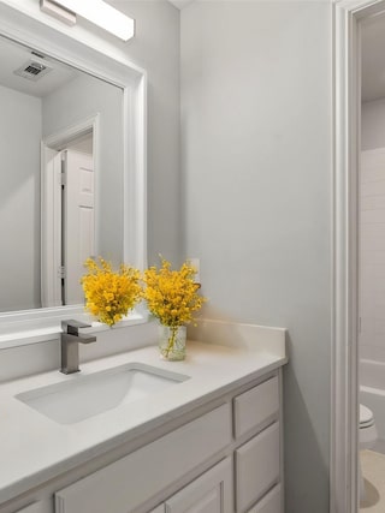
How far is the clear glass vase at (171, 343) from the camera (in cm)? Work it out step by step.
Edge pixels: (173, 326), (173, 361)
Physical span ≈ 12.9 cm
Span in the image = 361 - 326 = 35 px
Focal length ≈ 370 px
Depth = focal length * physical span / span in the image = 370 * 12.9 / 35 = 136.4 cm
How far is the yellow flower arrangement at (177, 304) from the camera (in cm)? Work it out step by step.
Edge pixels: (161, 261), (184, 357)
Physical span ≈ 37.1 cm
Span in the image = sqrt((184 - 161)^2 + (357 - 261)^2) = 99 px
Depth = focal length * physical span / span in the image = 370 * 37.1 / 99 = 138.7 cm
